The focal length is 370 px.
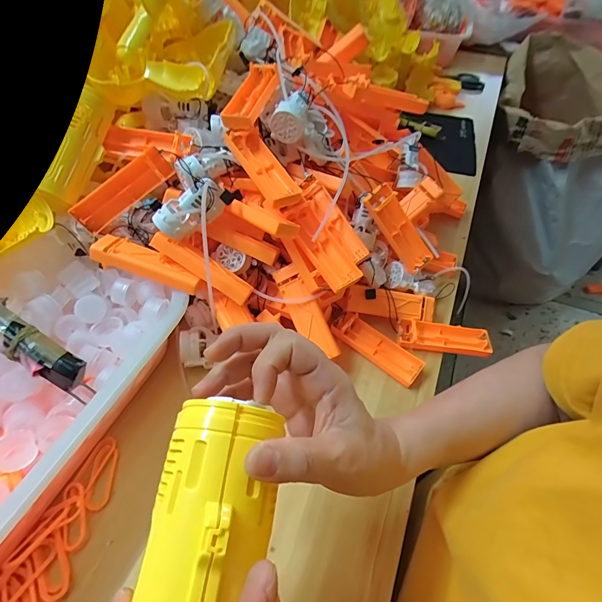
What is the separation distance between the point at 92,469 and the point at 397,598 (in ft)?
0.956

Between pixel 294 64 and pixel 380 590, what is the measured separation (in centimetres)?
55.2

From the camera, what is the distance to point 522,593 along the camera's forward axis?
18.3cm

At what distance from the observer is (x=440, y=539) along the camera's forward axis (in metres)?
0.268

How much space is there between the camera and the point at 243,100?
408mm

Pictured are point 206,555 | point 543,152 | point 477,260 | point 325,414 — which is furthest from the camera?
point 477,260

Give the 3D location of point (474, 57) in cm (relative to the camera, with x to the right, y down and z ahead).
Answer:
(58.0, -81.5, 122.5)

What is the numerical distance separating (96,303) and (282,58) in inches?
14.72

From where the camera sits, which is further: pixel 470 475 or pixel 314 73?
pixel 314 73

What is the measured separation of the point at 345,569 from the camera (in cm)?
29.8

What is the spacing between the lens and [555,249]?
1151mm

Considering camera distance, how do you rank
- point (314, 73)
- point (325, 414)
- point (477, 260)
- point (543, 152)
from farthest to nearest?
point (477, 260)
point (543, 152)
point (314, 73)
point (325, 414)

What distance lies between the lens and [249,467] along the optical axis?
170mm

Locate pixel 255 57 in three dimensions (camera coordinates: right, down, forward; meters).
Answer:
(-0.057, -0.307, 0.463)

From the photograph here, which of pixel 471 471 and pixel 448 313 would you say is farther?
pixel 448 313

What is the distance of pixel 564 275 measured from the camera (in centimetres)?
119.4

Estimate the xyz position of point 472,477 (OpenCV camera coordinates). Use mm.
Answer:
(130, 134, 279)

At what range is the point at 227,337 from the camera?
0.759ft

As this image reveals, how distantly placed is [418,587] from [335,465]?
173 mm

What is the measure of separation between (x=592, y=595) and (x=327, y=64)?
1.674ft

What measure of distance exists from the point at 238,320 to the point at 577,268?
1252 millimetres

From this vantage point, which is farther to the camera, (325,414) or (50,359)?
(50,359)

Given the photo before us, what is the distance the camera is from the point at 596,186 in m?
1.034
